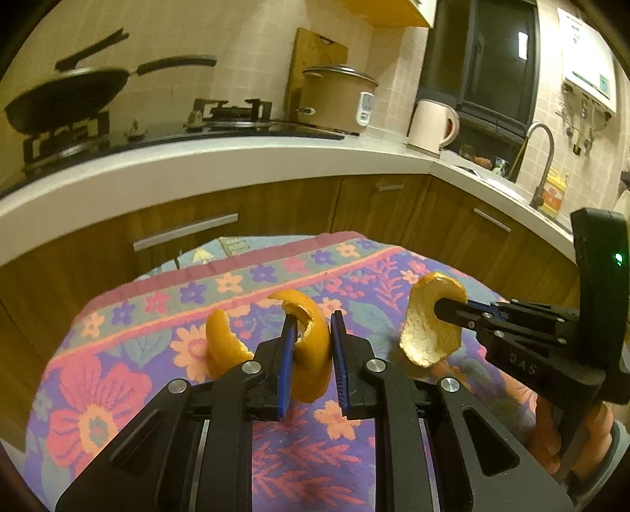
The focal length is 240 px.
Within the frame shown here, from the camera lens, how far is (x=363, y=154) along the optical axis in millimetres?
427

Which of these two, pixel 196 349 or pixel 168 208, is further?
pixel 168 208

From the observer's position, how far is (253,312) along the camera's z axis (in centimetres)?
20.6

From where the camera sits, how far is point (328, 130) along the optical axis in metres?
0.724

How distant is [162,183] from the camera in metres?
0.208

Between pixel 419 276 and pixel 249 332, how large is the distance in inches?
8.49

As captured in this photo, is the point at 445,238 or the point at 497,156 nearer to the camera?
the point at 445,238

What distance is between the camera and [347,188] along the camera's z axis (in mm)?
468

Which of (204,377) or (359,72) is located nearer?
(204,377)

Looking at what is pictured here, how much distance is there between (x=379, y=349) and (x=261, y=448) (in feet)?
0.413

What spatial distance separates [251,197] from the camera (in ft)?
1.042

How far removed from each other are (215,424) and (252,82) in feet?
3.208

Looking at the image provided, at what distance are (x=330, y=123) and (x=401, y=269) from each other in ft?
2.039

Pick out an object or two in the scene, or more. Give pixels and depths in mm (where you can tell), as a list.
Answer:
- flowered cloth (118,374)
- curled orange peel (313,355): 99 mm

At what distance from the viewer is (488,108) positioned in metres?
0.871

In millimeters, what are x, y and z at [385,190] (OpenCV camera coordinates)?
(179, -180, 588)

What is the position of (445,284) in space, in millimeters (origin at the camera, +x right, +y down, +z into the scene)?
(100, 19, 167)

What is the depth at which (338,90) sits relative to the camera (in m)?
0.633
